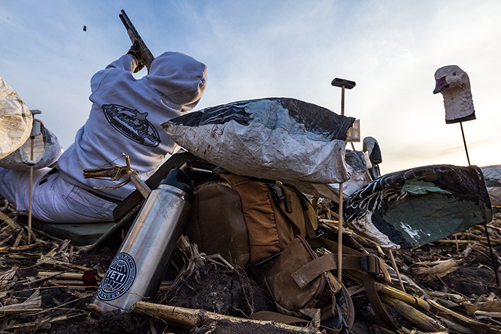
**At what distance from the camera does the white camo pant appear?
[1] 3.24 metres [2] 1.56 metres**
2

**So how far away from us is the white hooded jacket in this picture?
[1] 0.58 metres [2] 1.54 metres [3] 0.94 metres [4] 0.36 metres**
2

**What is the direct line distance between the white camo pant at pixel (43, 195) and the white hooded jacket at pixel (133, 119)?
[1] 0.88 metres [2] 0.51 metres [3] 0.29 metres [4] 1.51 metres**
2

